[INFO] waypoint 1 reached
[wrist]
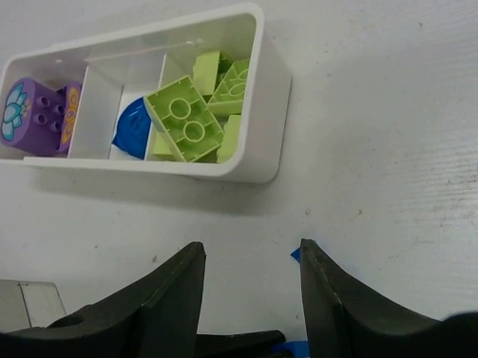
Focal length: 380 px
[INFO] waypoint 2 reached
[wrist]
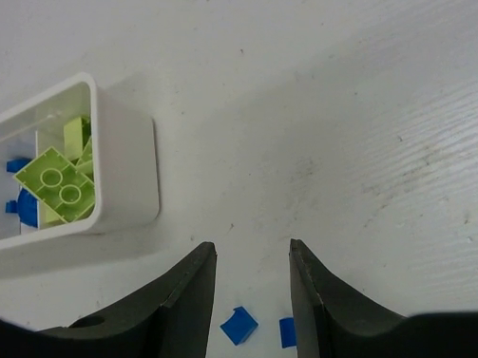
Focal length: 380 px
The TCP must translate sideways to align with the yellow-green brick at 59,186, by 13.1 centimeters left.
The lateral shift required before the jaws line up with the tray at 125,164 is 8.3 centimeters left.
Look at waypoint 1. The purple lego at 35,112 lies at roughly 30.9 centimeters from the camera.
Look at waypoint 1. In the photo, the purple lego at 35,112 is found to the left of the gripper.
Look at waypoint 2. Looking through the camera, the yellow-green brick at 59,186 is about 24.8 centimeters away.
